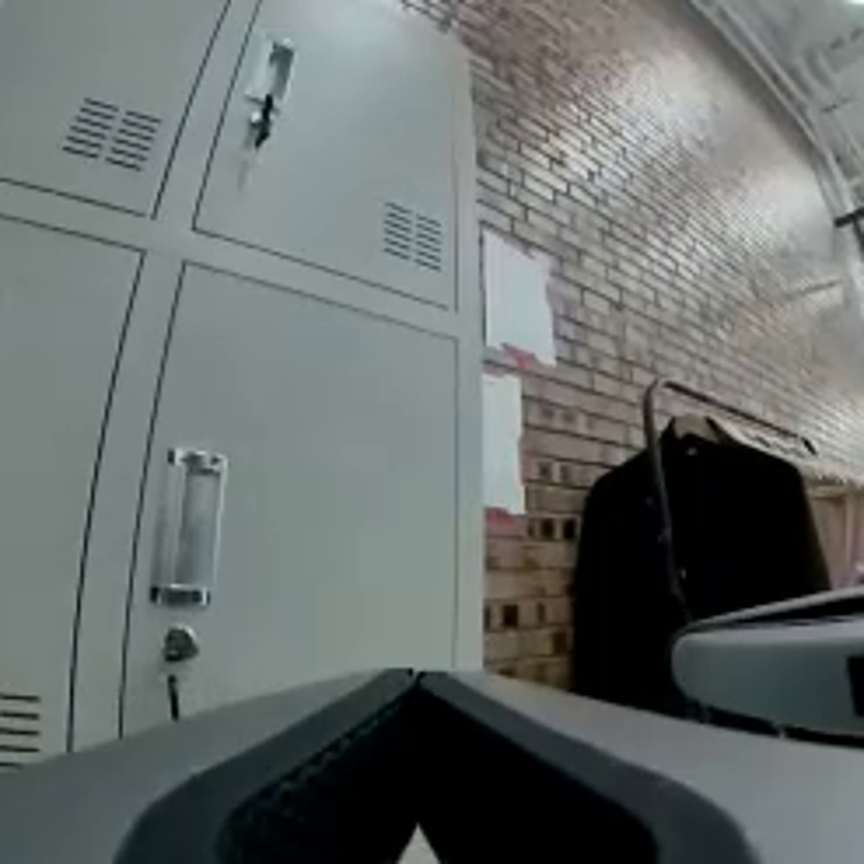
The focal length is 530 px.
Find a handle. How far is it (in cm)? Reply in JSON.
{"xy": [201, 473], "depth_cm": 35.6}
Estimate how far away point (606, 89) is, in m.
1.824
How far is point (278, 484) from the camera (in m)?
0.384
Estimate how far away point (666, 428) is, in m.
1.074
